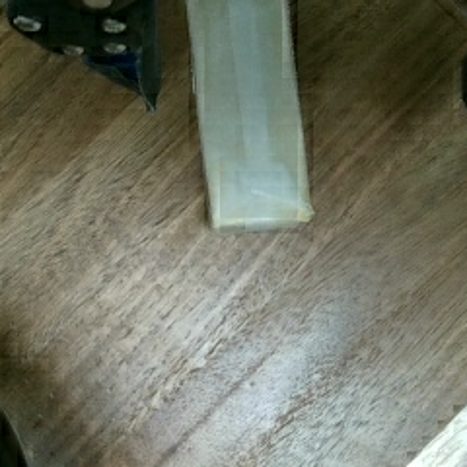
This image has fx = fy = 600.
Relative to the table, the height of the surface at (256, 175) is 32 mm.
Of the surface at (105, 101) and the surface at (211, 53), the surface at (105, 101) is lower.
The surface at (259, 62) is 32 mm above the table.
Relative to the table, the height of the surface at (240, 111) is 32 mm.
